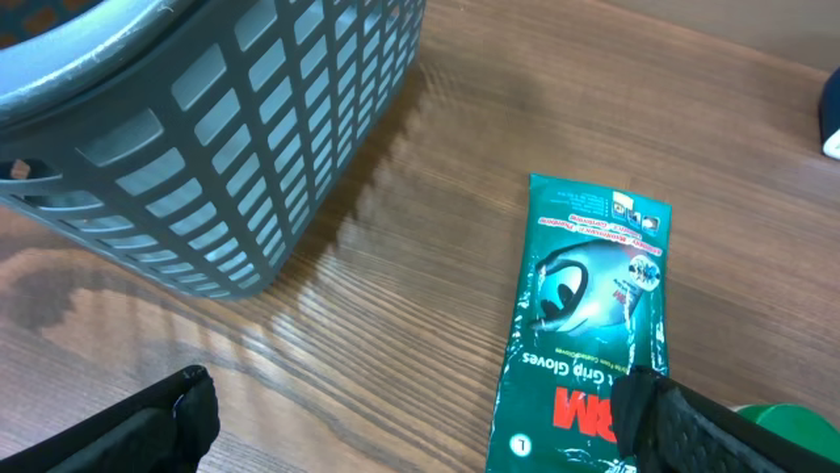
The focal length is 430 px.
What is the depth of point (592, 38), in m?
0.542
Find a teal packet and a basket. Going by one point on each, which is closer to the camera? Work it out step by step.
Teal packet: pixel (587, 326), depth: about 35.4 cm
Basket: pixel (190, 109), depth: about 16.3 cm
Compare the depths: 16.3 < 35.4
Closer to the camera: basket
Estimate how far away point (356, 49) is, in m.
0.279
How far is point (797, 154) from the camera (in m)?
0.477
